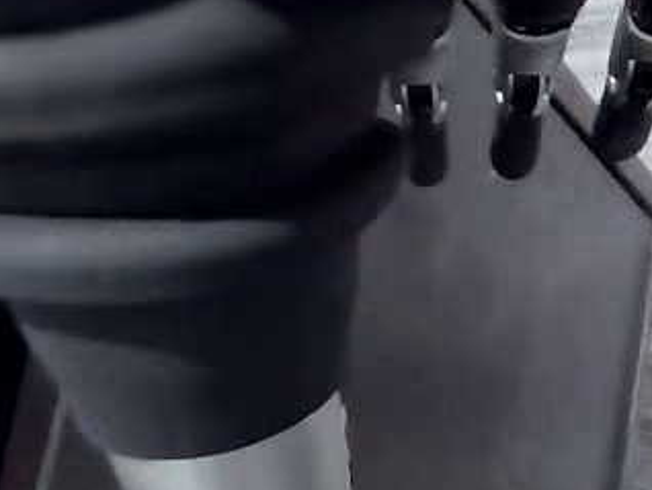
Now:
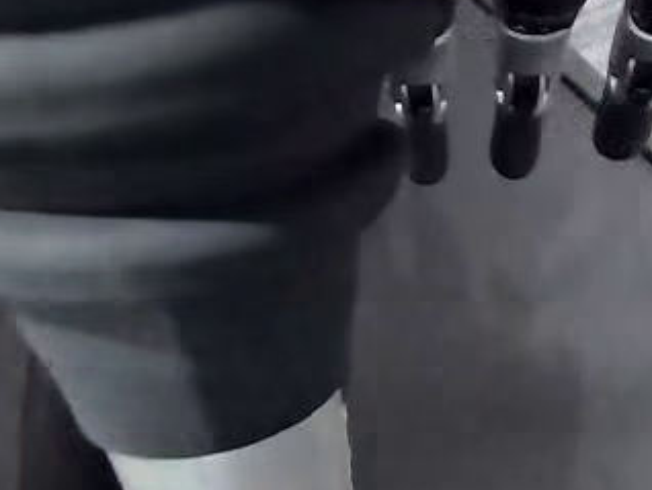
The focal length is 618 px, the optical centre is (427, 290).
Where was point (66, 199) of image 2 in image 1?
on the gripper
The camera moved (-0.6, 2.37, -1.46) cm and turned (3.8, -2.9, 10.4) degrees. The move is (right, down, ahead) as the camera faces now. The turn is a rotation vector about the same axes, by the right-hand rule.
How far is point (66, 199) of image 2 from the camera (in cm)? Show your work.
In image 1: it moves with the camera, so can't triangulate
Estimated depth ≈ 4.9 cm
